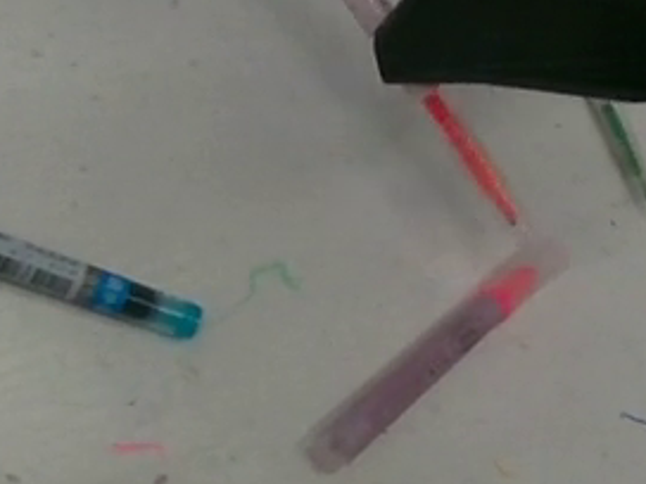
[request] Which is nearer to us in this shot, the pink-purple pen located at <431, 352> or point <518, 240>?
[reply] The closer one is the pink-purple pen located at <431, 352>.
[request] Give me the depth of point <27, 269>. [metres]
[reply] About 0.225 m.
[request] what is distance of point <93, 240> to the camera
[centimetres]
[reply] It's roughly 24.3 cm from the lens.
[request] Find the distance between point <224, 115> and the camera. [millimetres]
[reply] About 275 mm from the camera.
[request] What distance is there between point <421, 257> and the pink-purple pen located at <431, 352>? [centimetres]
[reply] roughly 3.5 cm
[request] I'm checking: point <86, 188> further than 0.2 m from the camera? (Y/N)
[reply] Y
